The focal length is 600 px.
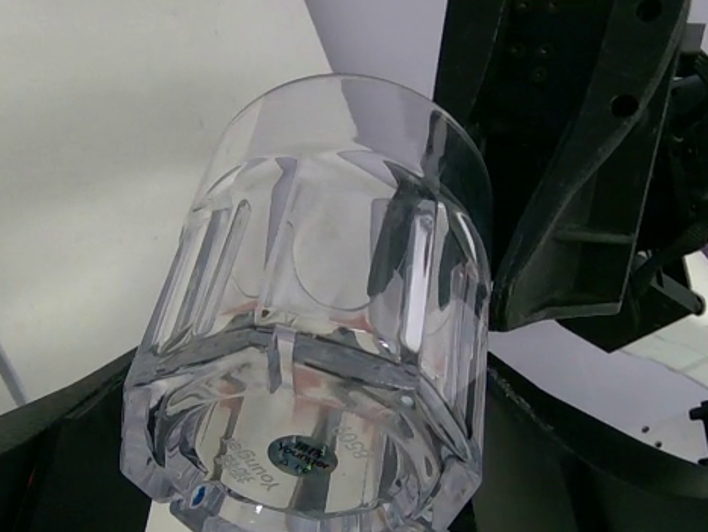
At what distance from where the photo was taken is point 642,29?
176 mm

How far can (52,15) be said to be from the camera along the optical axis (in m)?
0.467

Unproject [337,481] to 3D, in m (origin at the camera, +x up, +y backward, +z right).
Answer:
(-0.039, -0.106, -0.003)

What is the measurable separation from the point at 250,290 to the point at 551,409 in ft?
0.177

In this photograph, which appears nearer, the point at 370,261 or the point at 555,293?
the point at 370,261

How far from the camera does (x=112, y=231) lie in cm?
46.3

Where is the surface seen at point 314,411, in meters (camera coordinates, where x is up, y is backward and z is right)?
(-0.024, -0.097, -0.007)

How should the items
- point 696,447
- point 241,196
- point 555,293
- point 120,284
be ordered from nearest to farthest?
point 241,196 < point 555,293 < point 120,284 < point 696,447

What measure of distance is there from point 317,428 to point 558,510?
40 mm

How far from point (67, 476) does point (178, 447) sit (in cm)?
1.9

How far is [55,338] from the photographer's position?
0.402 m

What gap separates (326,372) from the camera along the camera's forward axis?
0.089m

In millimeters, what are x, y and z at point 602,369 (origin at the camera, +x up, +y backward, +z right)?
(-142, -818, 342)

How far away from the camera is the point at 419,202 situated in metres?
0.117

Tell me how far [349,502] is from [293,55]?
707mm

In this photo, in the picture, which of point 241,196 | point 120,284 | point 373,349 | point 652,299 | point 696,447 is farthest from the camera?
point 696,447

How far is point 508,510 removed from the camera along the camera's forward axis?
10.4cm

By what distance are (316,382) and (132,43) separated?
525mm

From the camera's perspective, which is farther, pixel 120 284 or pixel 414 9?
pixel 414 9

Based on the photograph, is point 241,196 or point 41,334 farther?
point 41,334

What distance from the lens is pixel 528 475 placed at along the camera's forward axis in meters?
0.094

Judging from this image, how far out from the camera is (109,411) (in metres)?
0.105

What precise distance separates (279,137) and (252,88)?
1.844ft
